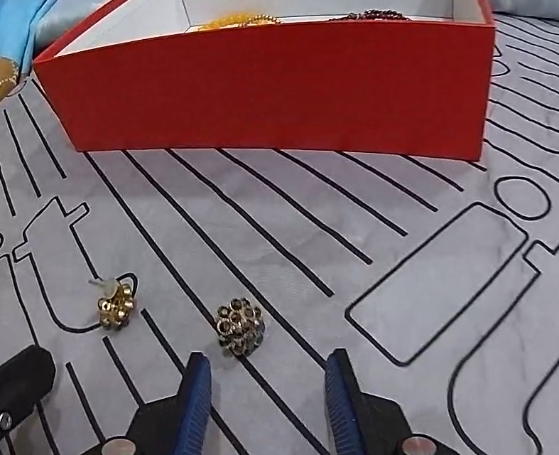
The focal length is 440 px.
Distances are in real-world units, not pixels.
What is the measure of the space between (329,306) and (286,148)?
8.9 centimetres

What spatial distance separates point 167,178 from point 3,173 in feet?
0.440

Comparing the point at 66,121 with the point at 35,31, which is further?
the point at 35,31

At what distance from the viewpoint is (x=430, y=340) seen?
132mm

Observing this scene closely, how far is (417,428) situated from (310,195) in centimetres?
10.3

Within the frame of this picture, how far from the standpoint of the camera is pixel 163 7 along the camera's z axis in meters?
0.315

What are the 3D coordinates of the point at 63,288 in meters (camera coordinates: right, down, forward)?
(-0.094, 0.025, 0.174)

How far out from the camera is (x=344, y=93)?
0.579ft

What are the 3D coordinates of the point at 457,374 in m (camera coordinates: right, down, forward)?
(0.055, 0.045, 0.123)

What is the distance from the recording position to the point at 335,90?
17.6 cm

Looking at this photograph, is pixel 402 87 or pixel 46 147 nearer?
pixel 402 87

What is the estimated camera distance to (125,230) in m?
0.190

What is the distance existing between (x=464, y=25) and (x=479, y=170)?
0.066 meters

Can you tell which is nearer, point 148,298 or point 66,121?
point 148,298

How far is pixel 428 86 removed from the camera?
16.3 cm

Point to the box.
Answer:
(274, 99)

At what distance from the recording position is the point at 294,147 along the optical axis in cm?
20.6

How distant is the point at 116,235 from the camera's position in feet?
0.621
